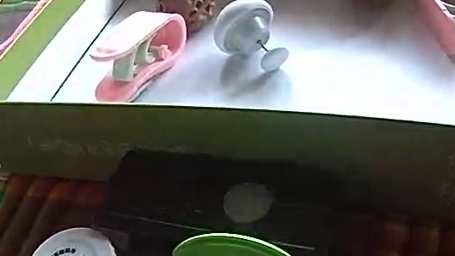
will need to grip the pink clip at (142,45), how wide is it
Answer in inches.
Roughly 1 inch
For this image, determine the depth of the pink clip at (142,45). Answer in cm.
Roughly 20 centimeters
